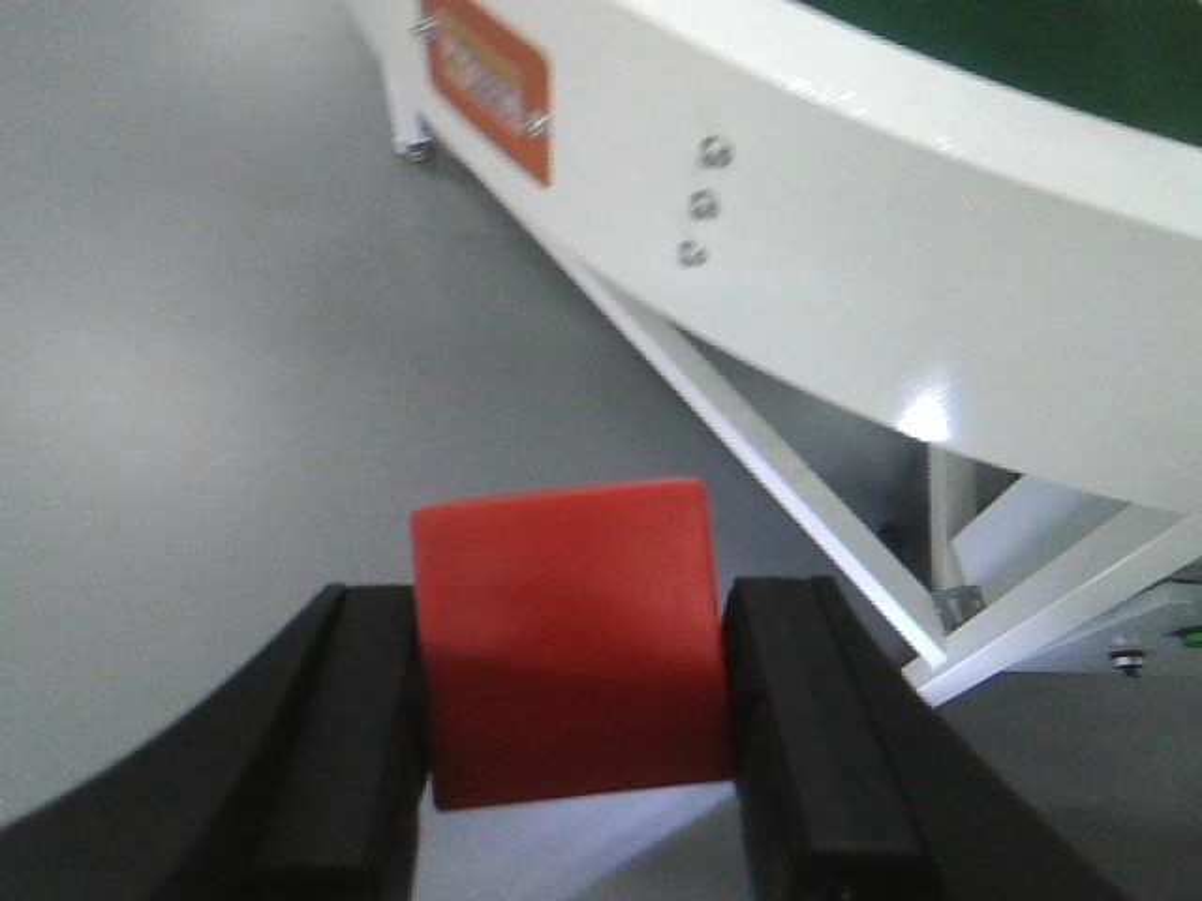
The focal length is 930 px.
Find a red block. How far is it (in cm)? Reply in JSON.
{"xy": [570, 637], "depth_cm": 10.5}
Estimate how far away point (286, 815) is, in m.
0.077
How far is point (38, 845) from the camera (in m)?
0.064
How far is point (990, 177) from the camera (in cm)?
41.9
